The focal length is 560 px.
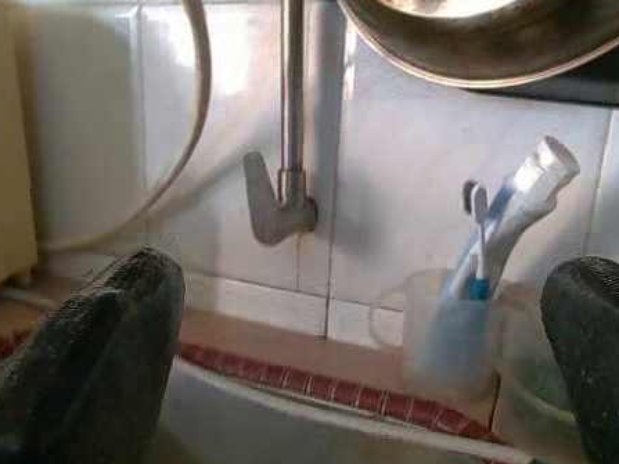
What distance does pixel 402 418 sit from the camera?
0.373 meters

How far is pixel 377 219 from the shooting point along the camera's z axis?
439 millimetres

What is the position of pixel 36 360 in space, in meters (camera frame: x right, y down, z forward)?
(-0.031, 0.015, 0.063)

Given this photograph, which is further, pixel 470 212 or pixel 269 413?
pixel 269 413

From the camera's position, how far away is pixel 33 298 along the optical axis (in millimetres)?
514

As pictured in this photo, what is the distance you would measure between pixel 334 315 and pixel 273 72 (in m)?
0.204

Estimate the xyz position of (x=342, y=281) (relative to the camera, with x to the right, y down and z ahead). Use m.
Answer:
(0.027, 0.041, 0.462)

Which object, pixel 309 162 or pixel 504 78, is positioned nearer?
pixel 504 78

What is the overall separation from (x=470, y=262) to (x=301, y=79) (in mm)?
180

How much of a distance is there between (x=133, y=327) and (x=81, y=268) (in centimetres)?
53.5

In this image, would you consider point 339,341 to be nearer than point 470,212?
No

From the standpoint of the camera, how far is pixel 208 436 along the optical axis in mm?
436

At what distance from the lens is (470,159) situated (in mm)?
401

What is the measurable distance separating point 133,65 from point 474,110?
0.299 m

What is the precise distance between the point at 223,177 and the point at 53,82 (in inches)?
7.97

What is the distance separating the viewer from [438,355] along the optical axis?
1.228 feet

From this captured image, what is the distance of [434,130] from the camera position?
1.336ft

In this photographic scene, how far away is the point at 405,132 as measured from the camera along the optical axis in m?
0.416

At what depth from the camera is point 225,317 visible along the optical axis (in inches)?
20.04

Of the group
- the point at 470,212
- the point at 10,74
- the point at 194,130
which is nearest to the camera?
the point at 470,212

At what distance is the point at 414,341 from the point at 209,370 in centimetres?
15.7

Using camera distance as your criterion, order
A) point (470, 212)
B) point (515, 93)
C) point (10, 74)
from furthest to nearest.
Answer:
point (10, 74)
point (515, 93)
point (470, 212)

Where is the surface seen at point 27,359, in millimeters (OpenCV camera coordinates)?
(-32, 15, 64)
